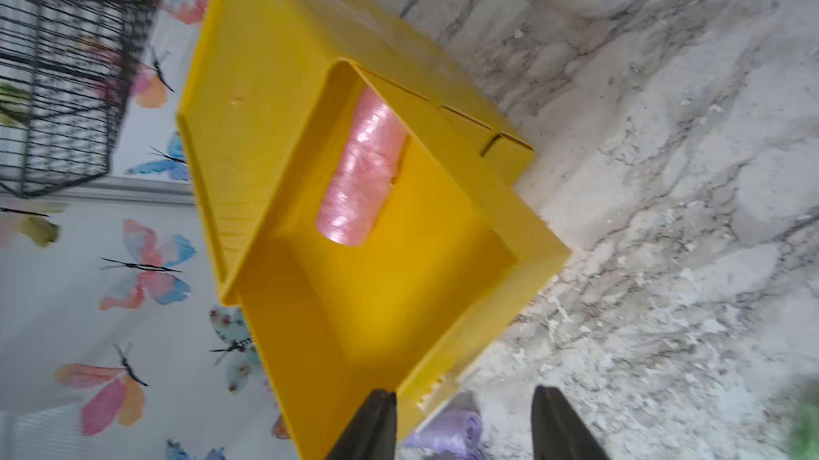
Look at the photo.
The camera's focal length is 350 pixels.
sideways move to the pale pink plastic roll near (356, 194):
Left 6.4 centimetres
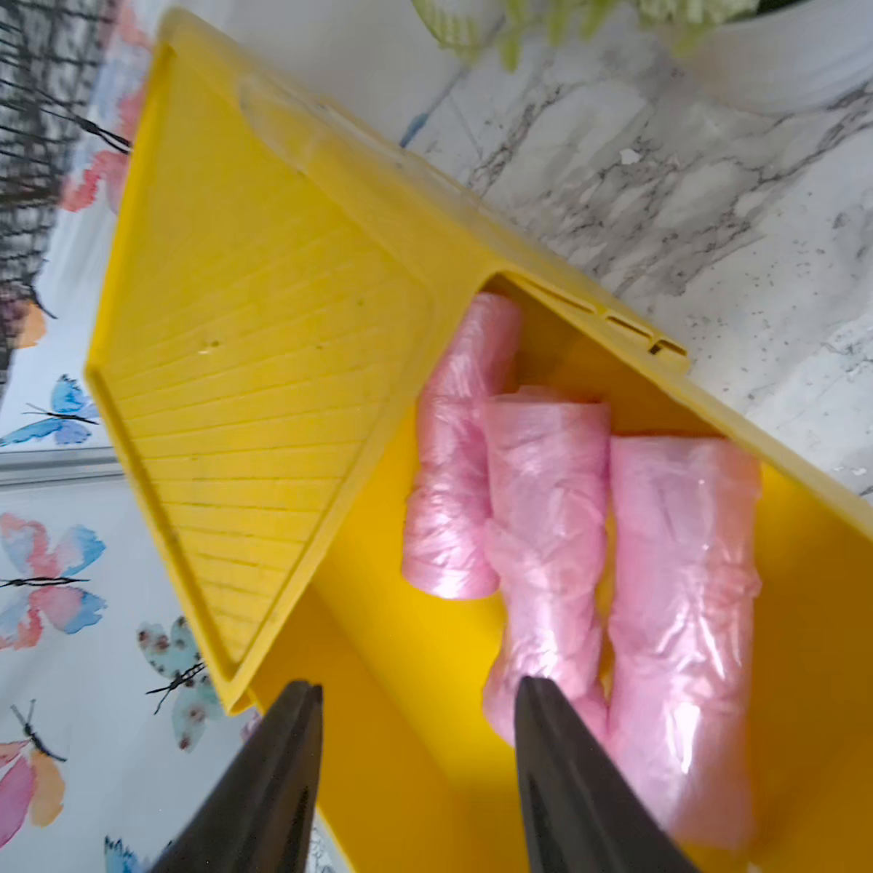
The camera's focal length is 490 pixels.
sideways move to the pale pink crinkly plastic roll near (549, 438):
Right 4.0 centimetres
